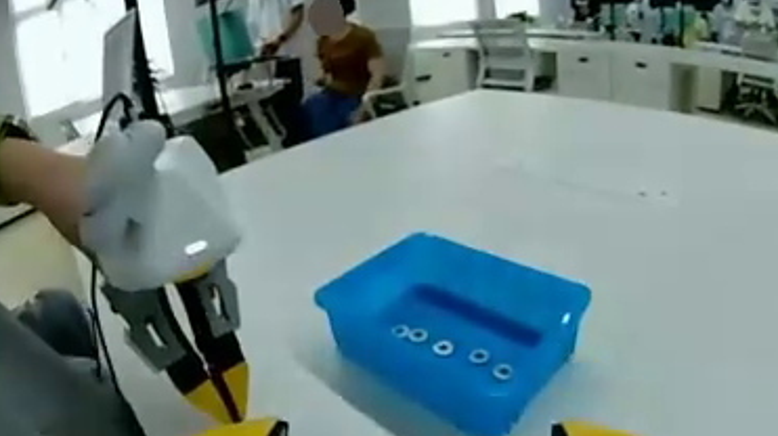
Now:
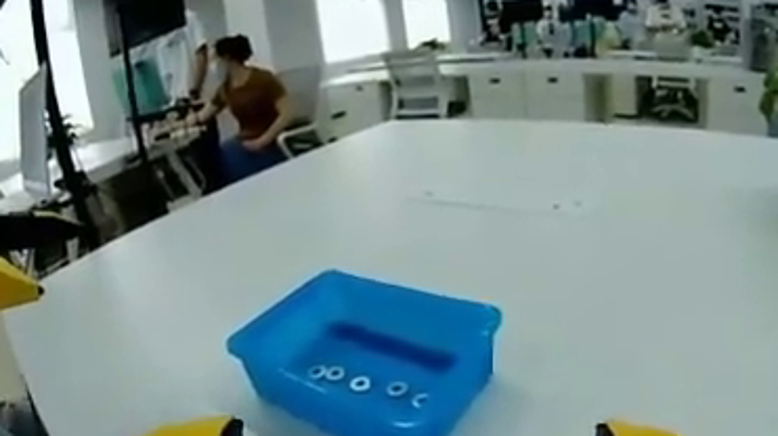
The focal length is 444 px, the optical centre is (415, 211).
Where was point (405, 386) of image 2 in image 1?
[487, 355]
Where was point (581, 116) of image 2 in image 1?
[666, 104]
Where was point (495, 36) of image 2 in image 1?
[585, 16]
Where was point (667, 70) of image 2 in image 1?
[753, 68]
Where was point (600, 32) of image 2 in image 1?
[689, 22]
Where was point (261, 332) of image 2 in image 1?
[348, 286]
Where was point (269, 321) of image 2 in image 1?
[359, 277]
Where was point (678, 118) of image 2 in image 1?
[760, 118]
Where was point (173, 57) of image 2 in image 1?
[262, 9]
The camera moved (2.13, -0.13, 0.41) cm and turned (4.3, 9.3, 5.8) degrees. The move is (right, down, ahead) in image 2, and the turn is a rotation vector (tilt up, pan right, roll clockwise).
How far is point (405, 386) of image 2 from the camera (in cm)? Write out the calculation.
Same point in image 1: (487, 355)
Lens distortion: too large to triangulate
Depth ≈ 30.4 cm
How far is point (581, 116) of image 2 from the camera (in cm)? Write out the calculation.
Same point in image 1: (666, 104)
Lens distortion: too large to triangulate
Depth ≈ 253.8 cm
